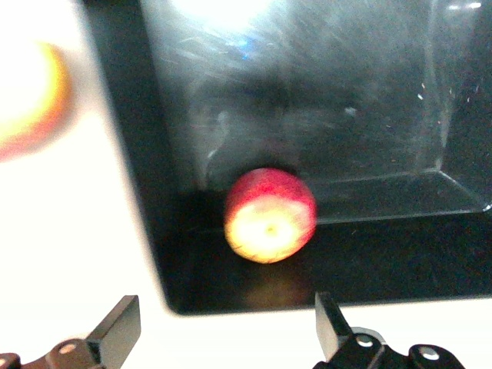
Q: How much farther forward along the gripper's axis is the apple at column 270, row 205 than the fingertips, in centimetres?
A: 6.4 cm
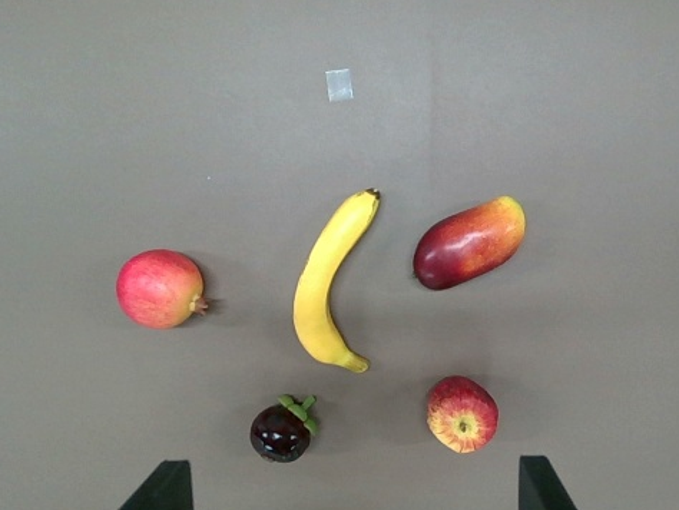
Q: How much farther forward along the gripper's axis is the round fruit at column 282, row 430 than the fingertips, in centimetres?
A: 38.0 cm
